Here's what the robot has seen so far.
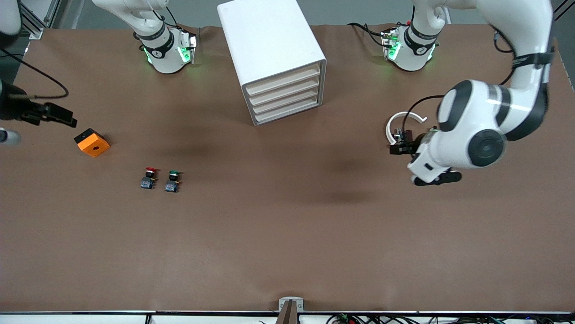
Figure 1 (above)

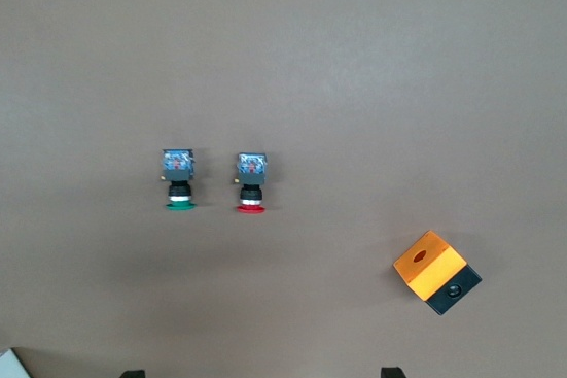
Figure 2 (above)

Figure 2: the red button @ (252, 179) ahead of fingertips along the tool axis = 35.9 cm
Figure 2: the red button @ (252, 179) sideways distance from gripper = 3.4 cm left
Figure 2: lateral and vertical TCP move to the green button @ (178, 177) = 12.9 cm left, 8.6 cm up
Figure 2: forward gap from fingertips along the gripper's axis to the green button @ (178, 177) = 35.9 cm
